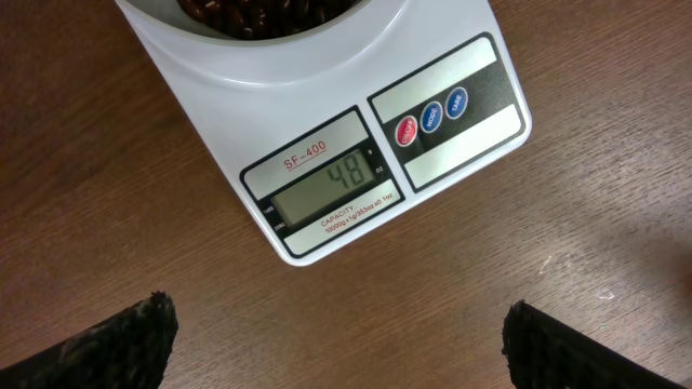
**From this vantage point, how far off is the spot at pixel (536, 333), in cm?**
approximately 8.5 cm

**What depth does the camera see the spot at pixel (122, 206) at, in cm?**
approximately 19.5 cm

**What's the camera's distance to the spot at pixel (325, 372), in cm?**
approximately 21.7 cm

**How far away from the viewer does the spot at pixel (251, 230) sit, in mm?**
approximately 201 mm

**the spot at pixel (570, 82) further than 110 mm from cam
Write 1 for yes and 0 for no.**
1

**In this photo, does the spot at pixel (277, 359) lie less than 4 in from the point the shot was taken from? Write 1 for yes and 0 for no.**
0

